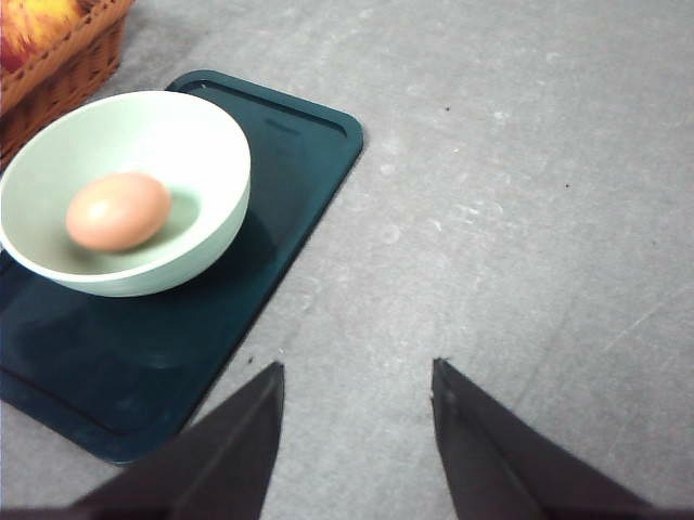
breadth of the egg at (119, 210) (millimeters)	58
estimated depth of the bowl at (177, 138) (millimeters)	308
